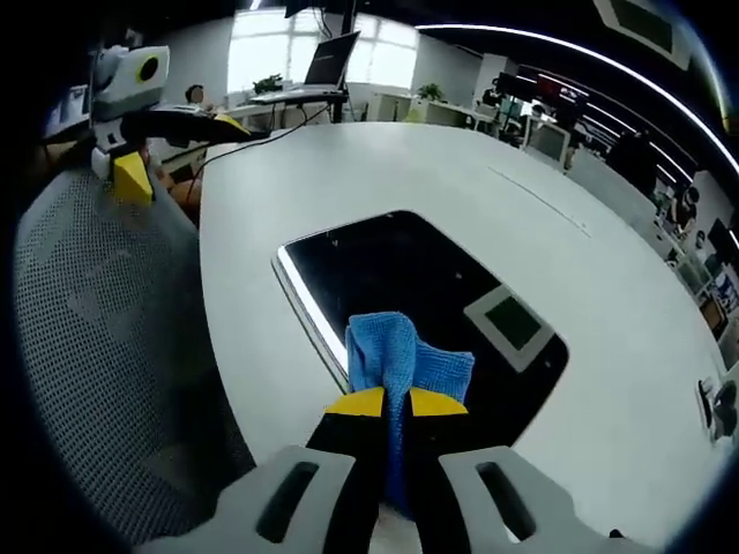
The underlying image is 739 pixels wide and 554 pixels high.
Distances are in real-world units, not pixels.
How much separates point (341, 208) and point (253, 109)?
2034 mm

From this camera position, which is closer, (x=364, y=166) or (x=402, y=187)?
(x=402, y=187)

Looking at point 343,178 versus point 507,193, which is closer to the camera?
point 343,178

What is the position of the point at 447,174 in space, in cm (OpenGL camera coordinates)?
(11.5, 18.9, -39.9)

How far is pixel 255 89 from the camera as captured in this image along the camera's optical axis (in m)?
1.77

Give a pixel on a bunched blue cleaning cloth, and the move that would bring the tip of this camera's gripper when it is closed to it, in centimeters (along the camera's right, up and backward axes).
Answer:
(398, 356), offset (-0.4, 1.7, 0.9)

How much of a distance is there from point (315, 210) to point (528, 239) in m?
0.27

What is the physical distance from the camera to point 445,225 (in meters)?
0.27

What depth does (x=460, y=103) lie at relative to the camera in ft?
15.25

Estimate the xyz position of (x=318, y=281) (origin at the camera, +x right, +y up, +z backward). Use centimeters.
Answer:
(-5.0, -0.1, -18.0)

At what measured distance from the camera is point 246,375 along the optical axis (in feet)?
0.41

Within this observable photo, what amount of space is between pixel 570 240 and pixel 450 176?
0.791ft

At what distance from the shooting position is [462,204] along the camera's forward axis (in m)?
0.32

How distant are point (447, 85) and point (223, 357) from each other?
6.46 meters

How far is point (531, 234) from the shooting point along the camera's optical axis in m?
0.29

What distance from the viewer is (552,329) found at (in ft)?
0.56

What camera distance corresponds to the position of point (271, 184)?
30.1 centimetres

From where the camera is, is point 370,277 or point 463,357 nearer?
point 463,357
